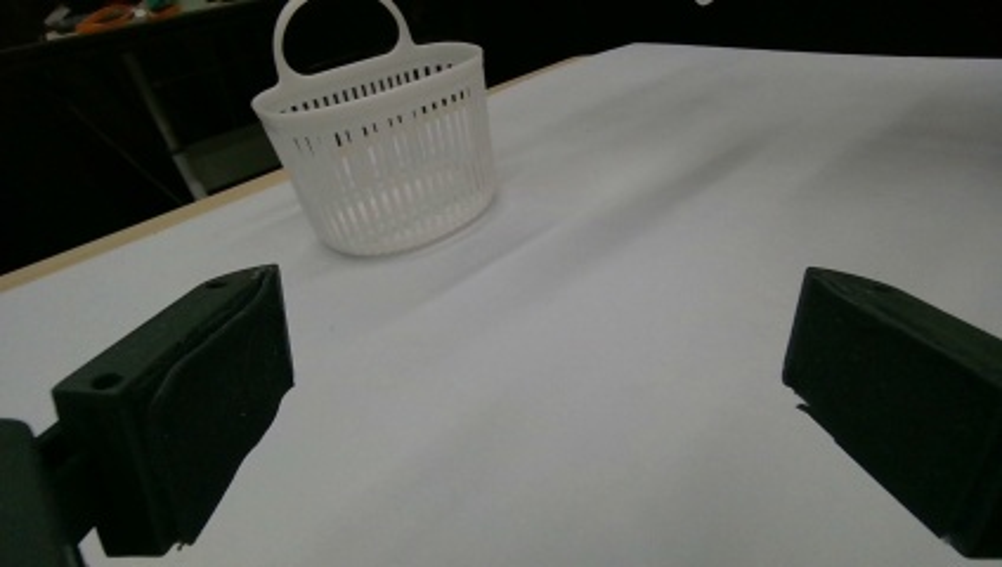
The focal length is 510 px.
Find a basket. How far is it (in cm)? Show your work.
Location: (374, 124)
Edges: (269, 135), (485, 111)
Size in pixels = √((485 − 269)² + (135 − 111)²) = 217 px
Actual size ≈ 12.3 cm
Distance = focal length × actual size ÷ size in pixels = 510 × 12.3 ÷ 217 = 28.9 cm
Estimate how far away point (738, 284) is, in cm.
25.0
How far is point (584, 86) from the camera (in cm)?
56.7
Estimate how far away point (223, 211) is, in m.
0.412
